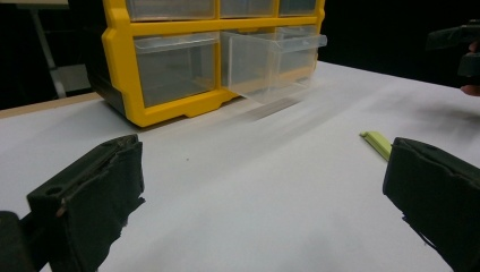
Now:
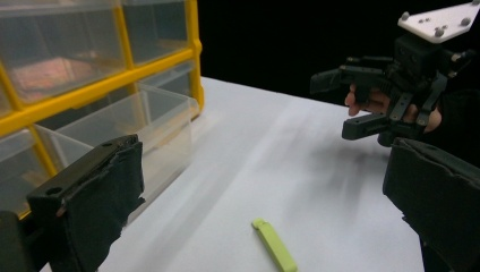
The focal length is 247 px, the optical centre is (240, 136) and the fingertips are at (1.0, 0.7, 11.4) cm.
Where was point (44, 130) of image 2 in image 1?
[227, 34]
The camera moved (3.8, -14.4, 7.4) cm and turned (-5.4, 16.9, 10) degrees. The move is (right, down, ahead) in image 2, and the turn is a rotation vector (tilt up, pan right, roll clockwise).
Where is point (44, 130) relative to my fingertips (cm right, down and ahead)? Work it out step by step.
In image 1: (227, 34)
Lens distortion: small
Corrected for the turn = (227, 34) rotated by (5.4, -16.9, -10) degrees = (126, 8)
Parallax in y = 8 - 130 = -122 px
Pixels from centre = 8 - 136 = -128 px
Depth = (focal length * move down - pixels from centre * move ahead) / parallax = (247 * (-14.4) - (-128) * 7.4) / (-122) = (-3556.8 - (-947.2)) / (-122) = -2609.6 / (-122) = 21.4 cm
Right of the camera ~ -17.2 cm
Down from the camera ~ -0.5 cm
Offset = (right, down, depth) - fingertips = (-17.2, -0.5, 21.4) - (1.0, 0.7, 11.4) = (-18.2, -1.2, 10.0) cm
Would the fingertips close on that exact spot? no
